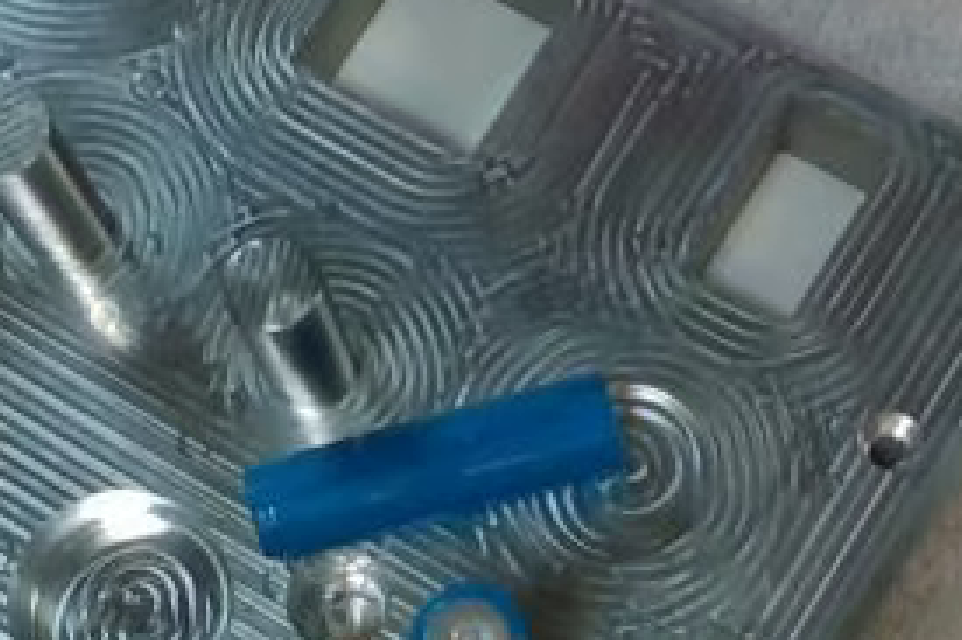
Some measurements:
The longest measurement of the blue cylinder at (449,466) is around 6.3 cm.
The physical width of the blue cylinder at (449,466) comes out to 1.7 cm.
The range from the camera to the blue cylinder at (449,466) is 36.1 cm.
